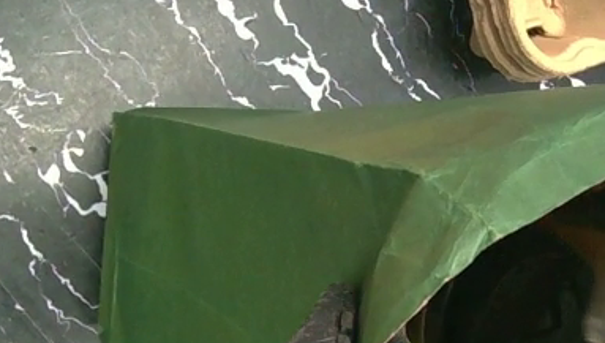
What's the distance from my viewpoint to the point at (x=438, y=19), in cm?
~43.8 centimeters
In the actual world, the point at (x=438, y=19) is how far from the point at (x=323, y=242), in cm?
~33.0 centimeters
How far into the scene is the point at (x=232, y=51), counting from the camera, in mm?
~386 millimeters
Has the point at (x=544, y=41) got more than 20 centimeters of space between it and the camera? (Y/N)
Y
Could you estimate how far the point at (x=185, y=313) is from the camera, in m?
~0.208 meters
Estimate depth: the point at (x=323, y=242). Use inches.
~5.5 inches
